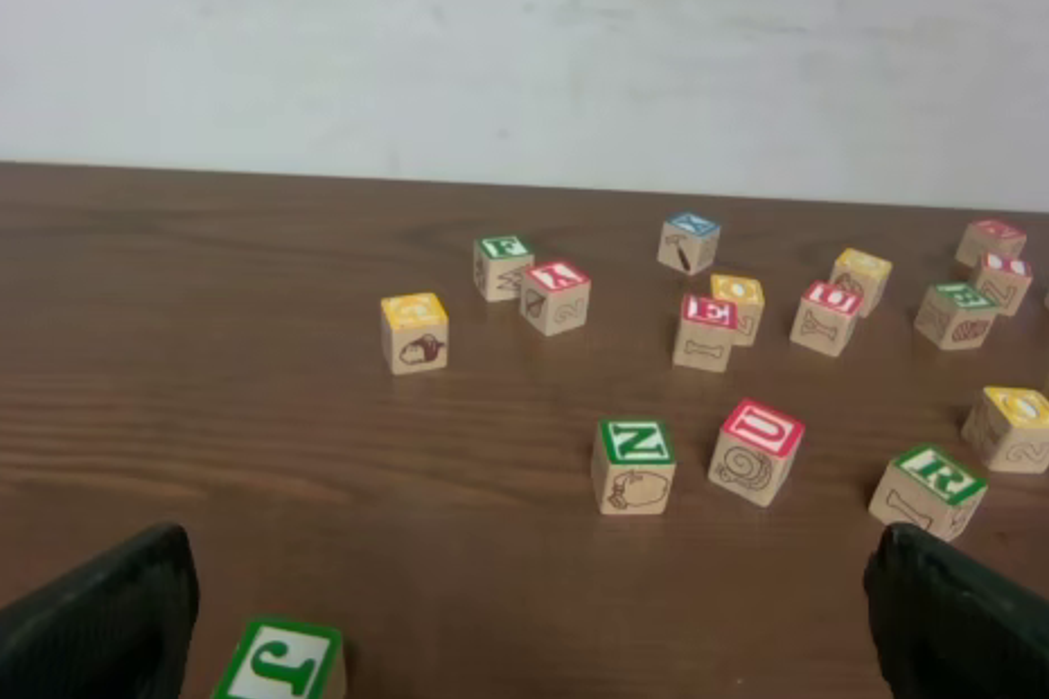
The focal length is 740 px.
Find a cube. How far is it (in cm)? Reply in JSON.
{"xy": [759, 438], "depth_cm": 32.0}
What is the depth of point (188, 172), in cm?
59.7
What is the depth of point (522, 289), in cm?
43.5
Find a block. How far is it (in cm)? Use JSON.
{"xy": [287, 664], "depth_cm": 21.9}
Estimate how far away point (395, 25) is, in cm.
54.7
